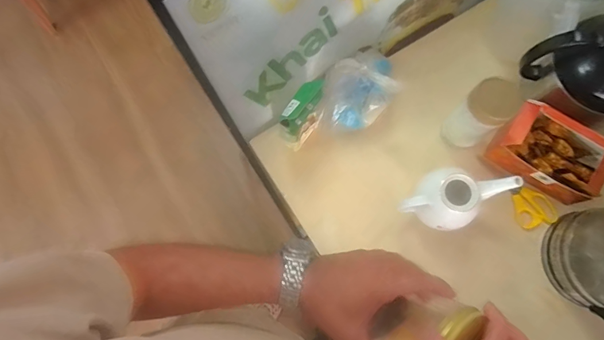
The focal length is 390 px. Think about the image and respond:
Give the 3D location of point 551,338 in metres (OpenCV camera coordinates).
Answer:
(0.394, 0.266, 0.619)

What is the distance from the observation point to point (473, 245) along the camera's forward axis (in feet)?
2.202

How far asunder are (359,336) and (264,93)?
1.343 ft

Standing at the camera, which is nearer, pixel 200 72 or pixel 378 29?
pixel 200 72

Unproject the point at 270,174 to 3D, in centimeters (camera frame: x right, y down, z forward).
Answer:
(-5.4, 0.8, 67.8)

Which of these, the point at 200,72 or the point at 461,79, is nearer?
the point at 200,72

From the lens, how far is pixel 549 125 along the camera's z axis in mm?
629

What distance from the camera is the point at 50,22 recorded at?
60.32 inches

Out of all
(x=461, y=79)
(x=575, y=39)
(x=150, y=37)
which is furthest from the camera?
(x=150, y=37)

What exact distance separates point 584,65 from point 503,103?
0.124 m

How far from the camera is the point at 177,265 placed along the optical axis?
0.396m

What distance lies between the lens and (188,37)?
19.63 inches

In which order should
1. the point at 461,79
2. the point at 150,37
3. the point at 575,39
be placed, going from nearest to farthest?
the point at 575,39 → the point at 461,79 → the point at 150,37

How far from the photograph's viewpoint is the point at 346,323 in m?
0.390

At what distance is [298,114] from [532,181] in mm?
394

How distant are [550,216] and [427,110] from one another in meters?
0.268

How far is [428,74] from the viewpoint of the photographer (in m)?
0.736

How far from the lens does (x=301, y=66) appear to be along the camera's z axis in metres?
0.649

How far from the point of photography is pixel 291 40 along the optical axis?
59.5 cm

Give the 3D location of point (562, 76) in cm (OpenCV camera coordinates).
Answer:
(40.0, -14.3, 60.2)

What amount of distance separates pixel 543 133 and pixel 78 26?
1.675 meters

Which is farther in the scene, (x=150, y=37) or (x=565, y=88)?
(x=150, y=37)

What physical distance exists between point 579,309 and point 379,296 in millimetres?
435
